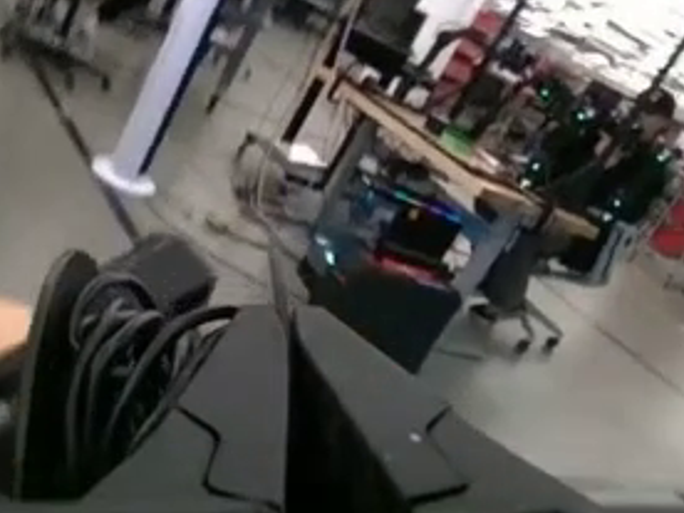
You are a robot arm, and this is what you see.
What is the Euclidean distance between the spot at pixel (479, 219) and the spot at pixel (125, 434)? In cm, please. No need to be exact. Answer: 336
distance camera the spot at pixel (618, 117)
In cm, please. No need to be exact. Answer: 352
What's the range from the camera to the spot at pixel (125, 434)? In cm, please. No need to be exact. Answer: 12
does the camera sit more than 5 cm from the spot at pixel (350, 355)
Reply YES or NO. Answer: YES
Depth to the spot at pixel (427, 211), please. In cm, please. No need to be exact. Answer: 330
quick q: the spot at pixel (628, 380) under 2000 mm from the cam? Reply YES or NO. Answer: NO
